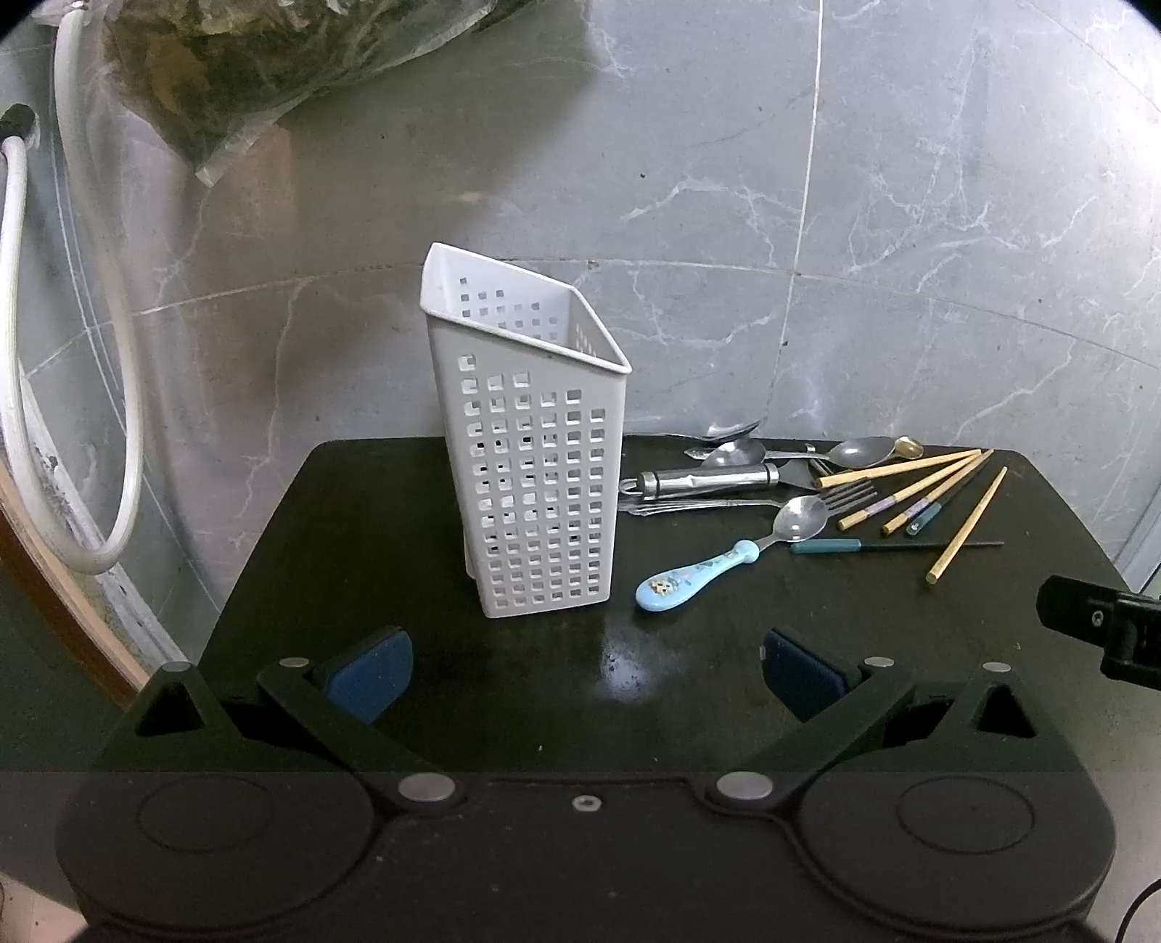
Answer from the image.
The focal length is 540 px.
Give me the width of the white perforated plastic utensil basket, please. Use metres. 0.069m
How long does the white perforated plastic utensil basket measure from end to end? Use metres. 0.181m
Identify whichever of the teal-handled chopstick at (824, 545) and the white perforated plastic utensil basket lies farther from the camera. the teal-handled chopstick
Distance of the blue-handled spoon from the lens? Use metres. 0.327m
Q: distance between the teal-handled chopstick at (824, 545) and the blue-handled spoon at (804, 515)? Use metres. 0.025m
